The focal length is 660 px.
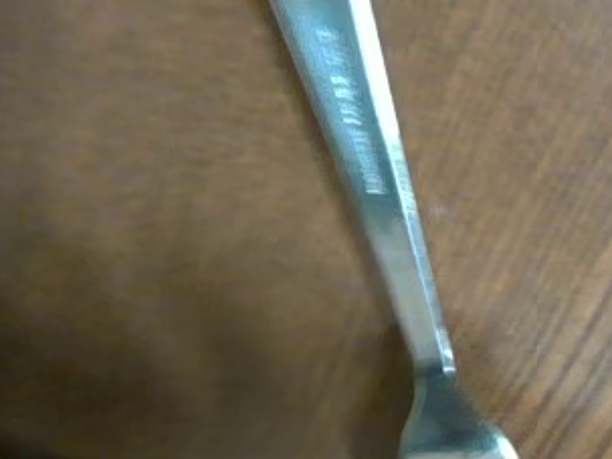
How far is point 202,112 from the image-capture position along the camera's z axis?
0.447ft

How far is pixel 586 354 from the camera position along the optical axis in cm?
13.9

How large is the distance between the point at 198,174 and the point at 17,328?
2.55 inches

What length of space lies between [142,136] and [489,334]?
3.35 inches

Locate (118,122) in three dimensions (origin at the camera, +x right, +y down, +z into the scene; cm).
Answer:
(-3.7, -2.2, 14.1)

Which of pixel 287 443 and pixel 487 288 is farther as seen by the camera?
pixel 287 443

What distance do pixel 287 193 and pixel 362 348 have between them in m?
0.04

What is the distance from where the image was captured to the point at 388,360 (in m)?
0.15

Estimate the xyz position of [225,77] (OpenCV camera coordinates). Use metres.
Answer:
(-0.015, -0.029, 0.133)

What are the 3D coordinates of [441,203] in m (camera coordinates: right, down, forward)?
(0.028, -0.005, 0.133)

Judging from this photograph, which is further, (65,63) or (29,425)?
(29,425)

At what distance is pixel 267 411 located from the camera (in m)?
0.16

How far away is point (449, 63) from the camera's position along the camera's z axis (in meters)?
0.12

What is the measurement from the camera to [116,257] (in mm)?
155

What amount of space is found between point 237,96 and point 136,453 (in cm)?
10.1

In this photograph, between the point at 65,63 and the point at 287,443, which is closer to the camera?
the point at 65,63

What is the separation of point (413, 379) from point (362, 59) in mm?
73

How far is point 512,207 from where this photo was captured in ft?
0.42

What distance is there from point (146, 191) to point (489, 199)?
0.07 m

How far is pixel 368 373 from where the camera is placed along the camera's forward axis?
0.501 ft

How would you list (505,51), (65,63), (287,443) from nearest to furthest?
(505,51) < (65,63) < (287,443)

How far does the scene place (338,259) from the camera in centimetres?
14.3

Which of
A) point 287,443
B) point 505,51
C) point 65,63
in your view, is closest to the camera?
point 505,51
